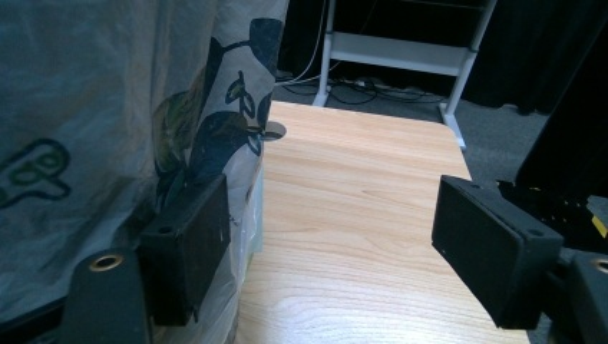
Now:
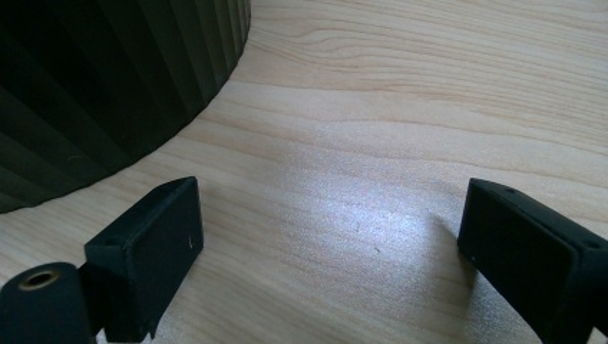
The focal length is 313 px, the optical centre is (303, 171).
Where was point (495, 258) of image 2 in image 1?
on the gripper
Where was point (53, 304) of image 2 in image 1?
on the gripper
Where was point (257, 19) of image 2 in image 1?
[244, 293]
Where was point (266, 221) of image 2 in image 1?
out of view
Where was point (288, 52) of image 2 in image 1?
[268, 321]
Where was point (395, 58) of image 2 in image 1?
[334, 315]
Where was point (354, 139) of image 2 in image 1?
out of view
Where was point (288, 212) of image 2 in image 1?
out of view
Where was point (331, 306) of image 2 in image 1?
out of view
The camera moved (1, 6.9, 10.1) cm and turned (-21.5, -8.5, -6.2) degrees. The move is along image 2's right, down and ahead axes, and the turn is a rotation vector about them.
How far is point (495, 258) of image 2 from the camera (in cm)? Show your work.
In image 1: it moves with the camera, so can't triangulate
Depth by eye ≈ 7.4 cm
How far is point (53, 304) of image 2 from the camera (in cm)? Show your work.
In image 1: it moves with the camera, so can't triangulate
Depth by eye ≈ 5.0 cm
